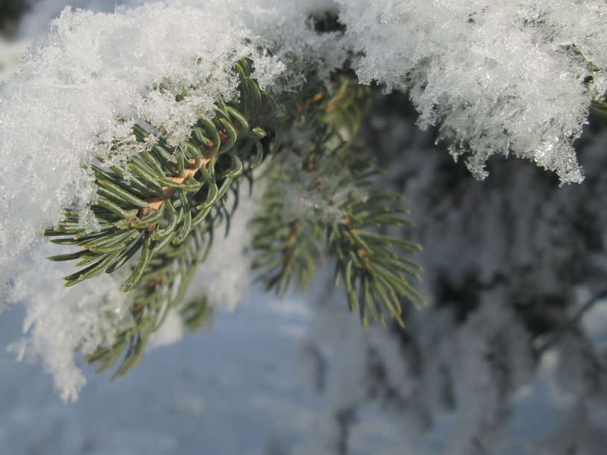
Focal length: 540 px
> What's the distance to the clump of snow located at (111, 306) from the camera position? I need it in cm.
12.2 cm
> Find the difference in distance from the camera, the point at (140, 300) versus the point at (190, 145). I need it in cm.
3.1 cm
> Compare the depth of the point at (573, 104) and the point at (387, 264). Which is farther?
the point at (387, 264)
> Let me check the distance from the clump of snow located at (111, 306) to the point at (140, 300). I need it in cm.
0.9 cm
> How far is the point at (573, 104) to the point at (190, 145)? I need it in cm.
6.0 cm
